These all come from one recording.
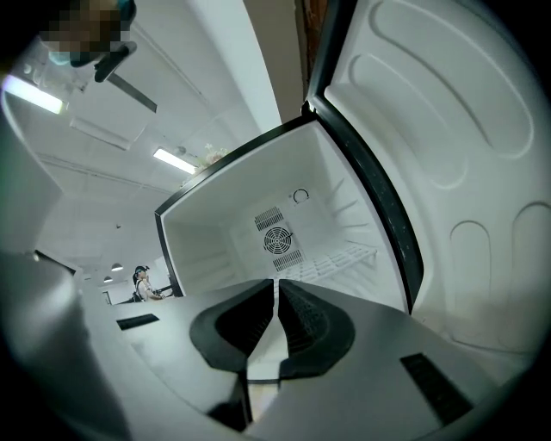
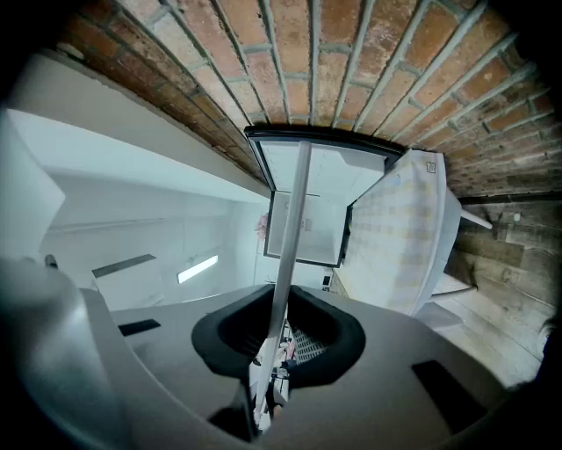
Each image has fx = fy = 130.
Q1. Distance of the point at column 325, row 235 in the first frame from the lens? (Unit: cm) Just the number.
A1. 35.9

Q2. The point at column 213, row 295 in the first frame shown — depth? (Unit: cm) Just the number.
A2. 7.0

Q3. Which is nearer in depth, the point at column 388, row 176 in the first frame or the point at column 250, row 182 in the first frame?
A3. point at column 388, row 176 in the first frame

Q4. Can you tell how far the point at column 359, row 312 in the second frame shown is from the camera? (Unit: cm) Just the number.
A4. 6.1

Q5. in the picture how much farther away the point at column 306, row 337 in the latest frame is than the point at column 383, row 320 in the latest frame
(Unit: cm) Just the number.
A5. 2.3

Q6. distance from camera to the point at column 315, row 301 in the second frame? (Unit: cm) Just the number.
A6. 7.4

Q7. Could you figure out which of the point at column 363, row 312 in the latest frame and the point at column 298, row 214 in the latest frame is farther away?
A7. point at column 298, row 214 in the latest frame

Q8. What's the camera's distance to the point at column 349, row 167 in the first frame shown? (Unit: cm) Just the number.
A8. 17.0

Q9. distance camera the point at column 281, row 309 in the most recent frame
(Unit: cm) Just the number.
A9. 8.9

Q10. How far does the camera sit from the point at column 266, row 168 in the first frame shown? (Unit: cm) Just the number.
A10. 27.0

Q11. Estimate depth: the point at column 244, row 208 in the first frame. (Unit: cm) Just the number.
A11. 40.0

